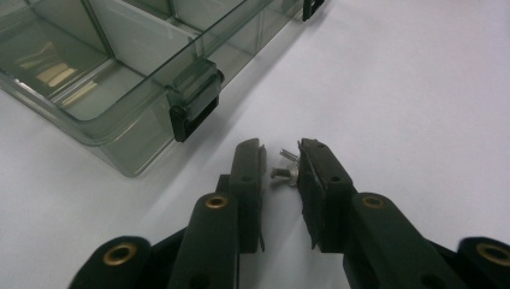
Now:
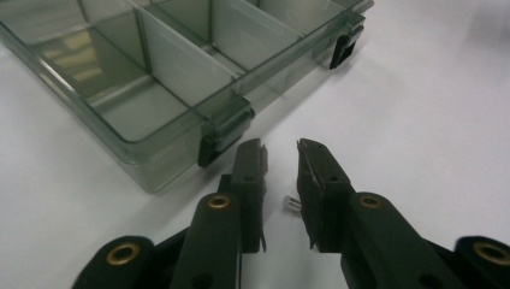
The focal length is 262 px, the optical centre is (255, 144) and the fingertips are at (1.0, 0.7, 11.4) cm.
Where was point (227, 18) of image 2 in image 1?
out of view
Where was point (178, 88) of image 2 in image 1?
[143, 66]
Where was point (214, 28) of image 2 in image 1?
out of view
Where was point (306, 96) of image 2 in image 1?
[281, 54]
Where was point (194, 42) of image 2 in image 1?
[148, 12]
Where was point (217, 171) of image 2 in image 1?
[197, 146]
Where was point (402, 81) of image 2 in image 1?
[381, 21]
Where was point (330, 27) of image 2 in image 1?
out of view
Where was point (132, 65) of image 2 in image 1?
[93, 51]
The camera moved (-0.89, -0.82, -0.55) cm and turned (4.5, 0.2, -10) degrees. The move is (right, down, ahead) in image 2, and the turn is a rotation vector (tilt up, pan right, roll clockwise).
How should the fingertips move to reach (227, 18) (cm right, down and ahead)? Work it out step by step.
Same point in image 1: out of view, so can't triangulate
Depth ≈ 15.4 cm
Right of the camera = (x - centre x) × depth / focal length = (227 - 255) × 15.4 / 262 = -1.6 cm
Down from the camera = (y - centre y) × depth / focal length = (18 - 144) × 15.4 / 262 = -7.4 cm
Offset = (right, down, depth) - fingertips = (-1.6, -7.4, 15.4) - (1.0, 0.7, 11.4) = (-2.6, -8.1, 4.0) cm
Between the fingers? no
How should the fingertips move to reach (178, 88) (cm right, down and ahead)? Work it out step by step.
Same point in image 1: (143, 66)
Lens distortion: small
Without the rotation = (143, 66) rotated by (-4.5, -0.2, 10) degrees = (158, 70)
Parallax in x = 158 - 178 = -20 px
Pixels from centre = 158 - 255 = -97 px
Depth = (focal length × move right - pixels from centre × move ahead) / parallax = (262 × (-0.89) - (-97) × (-0.55)) / (-20) = (-233.18 - 53.35) / (-20) = -286.53 / (-20) = 14.3 cm
Right of the camera = (x - centre x) × depth / focal length = (178 - 255) × 14.3 / 262 = -4.2 cm
Down from the camera = (y - centre y) × depth / focal length = (88 - 144) × 14.3 / 262 = -3.1 cm
Offset = (right, down, depth) - fingertips = (-4.2, -3.1, 14.3) - (1.0, 0.7, 11.4) = (-5.2, -3.8, 2.9) cm
Between the fingers? no
